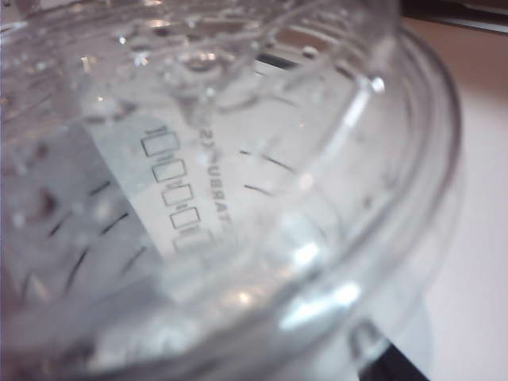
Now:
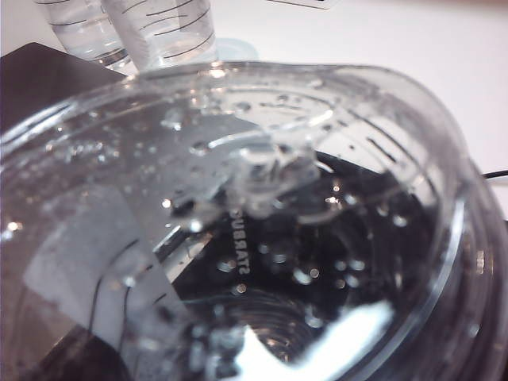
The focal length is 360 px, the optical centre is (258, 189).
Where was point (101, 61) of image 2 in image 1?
out of view
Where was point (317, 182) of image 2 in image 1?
out of view
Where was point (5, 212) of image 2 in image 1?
out of view
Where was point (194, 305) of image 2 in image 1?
out of view
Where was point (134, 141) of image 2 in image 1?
out of view
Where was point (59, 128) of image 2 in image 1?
out of view
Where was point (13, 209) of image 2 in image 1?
out of view
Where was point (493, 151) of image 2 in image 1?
out of view
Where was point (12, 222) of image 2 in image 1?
out of view
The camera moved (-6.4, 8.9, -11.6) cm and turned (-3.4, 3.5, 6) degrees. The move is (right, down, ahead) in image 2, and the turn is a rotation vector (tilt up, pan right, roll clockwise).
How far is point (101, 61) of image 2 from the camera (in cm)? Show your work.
Match in image 1: out of view, so can't triangulate
Depth ≈ 35.6 cm
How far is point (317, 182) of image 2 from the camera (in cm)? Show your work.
Match in image 1: out of view, so can't triangulate
Depth ≈ 22.5 cm
